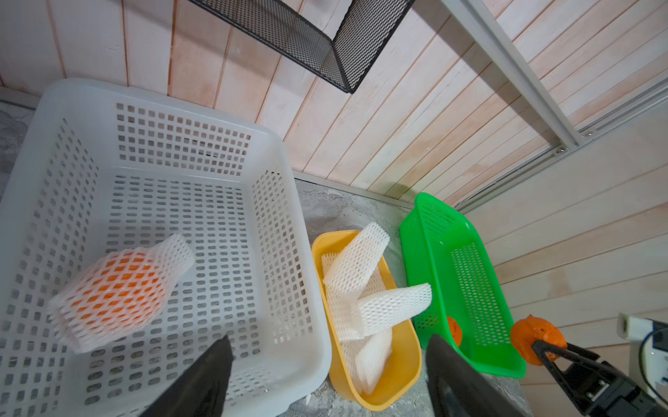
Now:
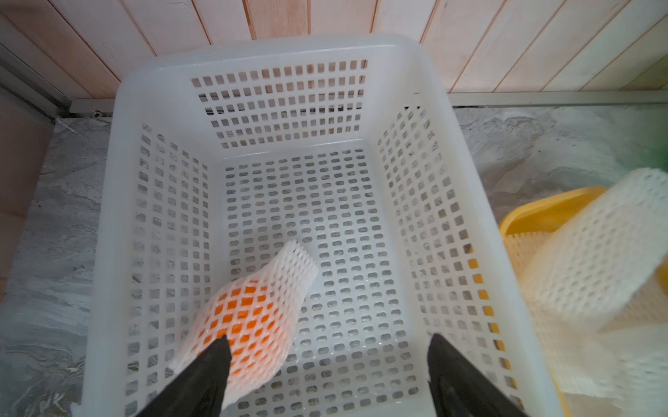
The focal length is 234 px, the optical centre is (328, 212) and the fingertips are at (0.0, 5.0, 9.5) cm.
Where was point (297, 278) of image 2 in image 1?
[178, 260]
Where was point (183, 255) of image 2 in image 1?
[67, 232]
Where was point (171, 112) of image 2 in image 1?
[87, 117]
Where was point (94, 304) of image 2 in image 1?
out of view
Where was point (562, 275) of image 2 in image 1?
[341, 270]
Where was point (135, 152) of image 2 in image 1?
[52, 135]
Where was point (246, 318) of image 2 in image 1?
[129, 279]
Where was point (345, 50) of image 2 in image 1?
[237, 126]
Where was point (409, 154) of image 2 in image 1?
[271, 200]
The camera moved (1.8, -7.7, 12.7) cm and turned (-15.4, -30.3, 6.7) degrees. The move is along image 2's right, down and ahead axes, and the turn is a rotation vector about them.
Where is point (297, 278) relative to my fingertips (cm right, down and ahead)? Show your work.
Match in image 1: (178, 260)
Lens distortion: small
Without the rotation = (178, 260) rotated by (15.4, 30.3, -6.7) degrees = (322, 200)
Shift in y = 200 − 278 = -78 px
Pixels from centre = 200 − 212 = -12 px
Depth = (focal length × move down − pixels from centre × move ahead) ÷ shift = (234 × (-7.7) − (-12) × 12.7) ÷ (-78) = (-1801.8 − (-152.4)) ÷ (-78) = -1649.4 ÷ (-78) = 21.1 cm
Right of the camera ≈ -2.7 cm
Down from the camera ≈ 5.6 cm
From the fingertips = (right, down, depth) − fingertips = (-2.7, 5.6, 21.1) − (0.0, 5.0, 9.5) = (-2.7, 0.6, 11.6) cm
Would the fingertips close on that exact spot? no
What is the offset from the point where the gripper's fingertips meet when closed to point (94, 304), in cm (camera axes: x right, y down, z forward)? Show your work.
Match in image 1: out of view, so can't triangulate
Depth by eye ≈ 14.4 cm
Right of the camera ≈ -14.4 cm
Down from the camera ≈ 5.3 cm
From the fingertips = (right, down, depth) − fingertips = (-14.4, 5.3, 14.4) − (0.0, 5.0, 9.5) = (-14.4, 0.3, 4.9) cm
Would the fingertips close on that exact spot? no
